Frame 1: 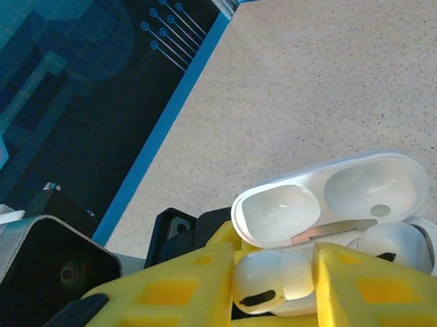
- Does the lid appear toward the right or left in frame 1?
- right
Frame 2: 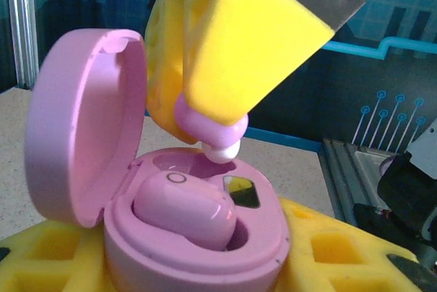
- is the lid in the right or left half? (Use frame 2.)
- left
